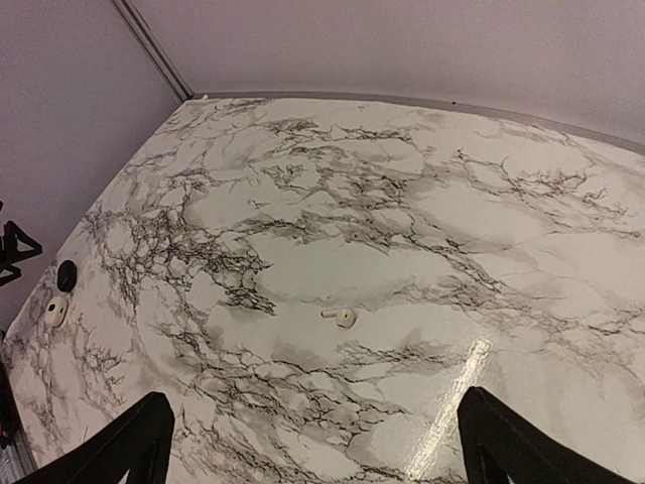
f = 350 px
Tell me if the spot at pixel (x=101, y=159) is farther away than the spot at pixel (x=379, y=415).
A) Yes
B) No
A)
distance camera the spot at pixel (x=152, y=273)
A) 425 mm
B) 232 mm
A)
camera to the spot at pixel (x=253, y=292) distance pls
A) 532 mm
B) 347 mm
B)
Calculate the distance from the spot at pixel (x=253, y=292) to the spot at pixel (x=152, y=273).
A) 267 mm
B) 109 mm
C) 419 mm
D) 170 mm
D)
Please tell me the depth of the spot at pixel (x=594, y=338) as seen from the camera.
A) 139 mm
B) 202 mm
B)
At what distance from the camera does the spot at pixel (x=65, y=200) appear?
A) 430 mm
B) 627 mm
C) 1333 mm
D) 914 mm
B)
